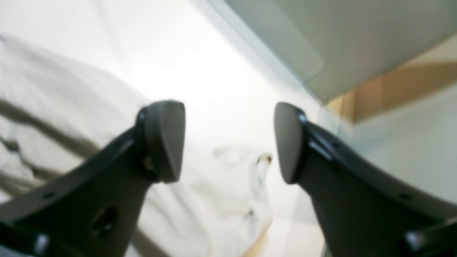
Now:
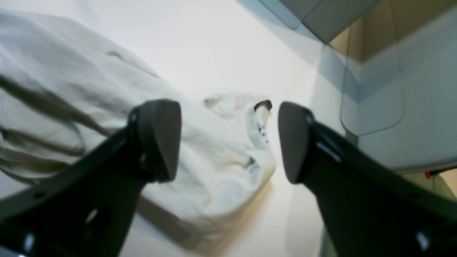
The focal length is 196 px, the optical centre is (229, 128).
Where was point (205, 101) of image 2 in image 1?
[214, 151]
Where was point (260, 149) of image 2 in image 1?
[260, 200]
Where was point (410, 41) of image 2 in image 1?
[395, 113]
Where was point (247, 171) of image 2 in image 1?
[247, 222]
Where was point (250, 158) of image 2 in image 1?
[250, 209]
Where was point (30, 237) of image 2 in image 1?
on the gripper
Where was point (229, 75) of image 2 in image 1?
[237, 127]
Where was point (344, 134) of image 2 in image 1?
hidden
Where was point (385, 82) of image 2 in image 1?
[373, 145]
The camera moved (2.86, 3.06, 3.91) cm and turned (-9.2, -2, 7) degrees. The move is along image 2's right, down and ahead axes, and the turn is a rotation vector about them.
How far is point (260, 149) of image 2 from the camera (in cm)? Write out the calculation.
Match in image 1: (260, 200)
Lens distortion: small
Corrected for the turn = (260, 200) rotated by (9.2, 2, -7) degrees = (272, 162)
Shift in y = 162 − 149 = 13 px
Pixels from centre = 162 − 128 = 34 px
Depth = (focal length × move down − pixels from centre × move ahead) ÷ shift = (196 × 3.06 − 34 × 3.91) ÷ 13 = (599.76 − 132.94) ÷ 13 = 466.82 ÷ 13 = 35.9 cm
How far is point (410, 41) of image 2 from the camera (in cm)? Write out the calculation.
Match in image 1: (395, 113)
Lens distortion: small
Corrected for the turn = (395, 113) rotated by (9.2, 2, -7) degrees = (408, 58)
Shift in y = 58 − 41 = 17 px
Pixels from centre = 58 − 128 = -70 px
Depth = (focal length × move down − pixels from centre × move ahead) ÷ shift = (196 × 3.06 − (-70) × 3.91) ÷ 17 = (599.76 − (-273.7)) ÷ 17 = 873.46 ÷ 17 = 51.4 cm
